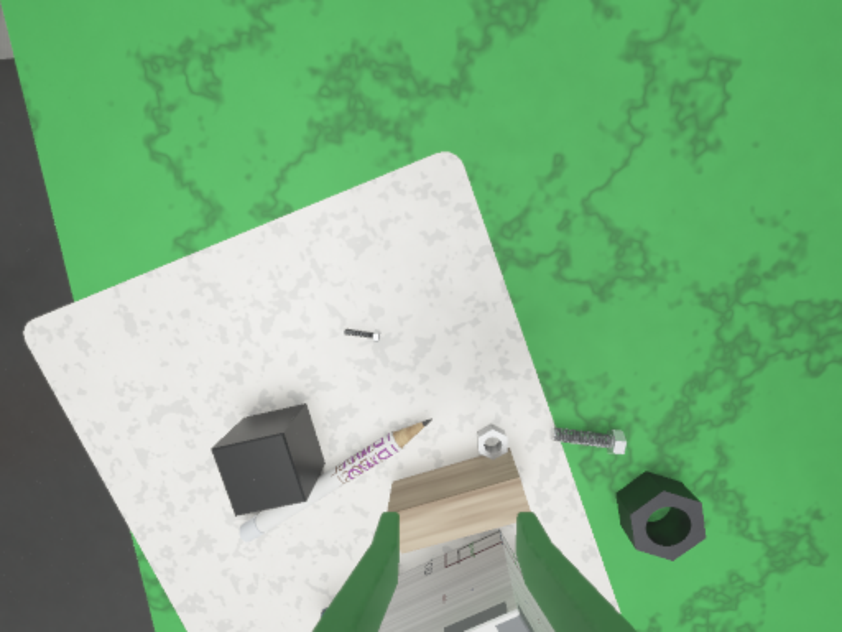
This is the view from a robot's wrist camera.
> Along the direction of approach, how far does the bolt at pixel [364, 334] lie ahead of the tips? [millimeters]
90 millimeters
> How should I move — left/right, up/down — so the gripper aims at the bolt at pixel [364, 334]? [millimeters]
45 millimeters to the left, 55 millimeters up
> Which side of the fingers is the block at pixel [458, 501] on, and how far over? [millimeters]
6 millimeters to the right
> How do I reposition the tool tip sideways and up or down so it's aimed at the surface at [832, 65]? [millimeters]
187 millimeters to the right, 191 millimeters up
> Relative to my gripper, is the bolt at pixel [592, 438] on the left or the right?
right
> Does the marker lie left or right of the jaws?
left
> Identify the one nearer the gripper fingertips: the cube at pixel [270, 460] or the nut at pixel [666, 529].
the cube
